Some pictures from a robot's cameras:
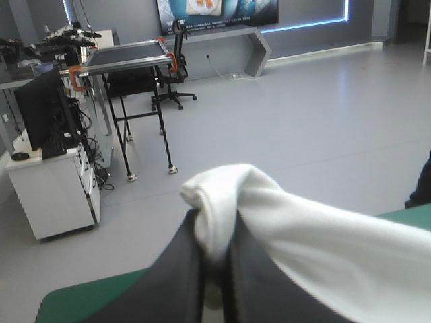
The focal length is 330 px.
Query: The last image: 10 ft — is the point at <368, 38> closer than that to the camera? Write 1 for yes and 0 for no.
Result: 0
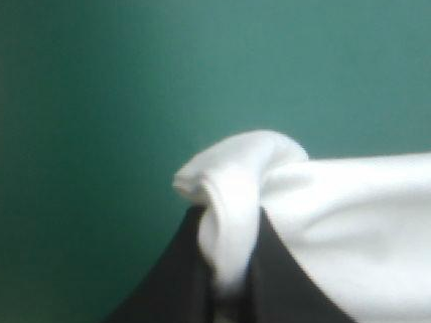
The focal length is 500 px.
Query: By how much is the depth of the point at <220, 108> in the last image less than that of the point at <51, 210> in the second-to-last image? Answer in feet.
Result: 6.4
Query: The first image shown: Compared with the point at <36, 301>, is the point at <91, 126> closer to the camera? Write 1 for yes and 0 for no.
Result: 0
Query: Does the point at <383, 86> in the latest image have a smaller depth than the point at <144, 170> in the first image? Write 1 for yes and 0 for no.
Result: 1
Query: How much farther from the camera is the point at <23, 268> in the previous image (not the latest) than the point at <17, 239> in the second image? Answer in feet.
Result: 6.0
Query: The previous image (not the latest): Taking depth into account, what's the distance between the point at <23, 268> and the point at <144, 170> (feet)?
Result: 4.2
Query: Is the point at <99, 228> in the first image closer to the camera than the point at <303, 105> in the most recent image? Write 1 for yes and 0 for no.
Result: 0
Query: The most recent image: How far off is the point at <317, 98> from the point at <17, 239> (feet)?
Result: 0.8
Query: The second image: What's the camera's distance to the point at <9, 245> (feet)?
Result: 1.1
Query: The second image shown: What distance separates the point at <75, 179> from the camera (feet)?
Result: 1.1
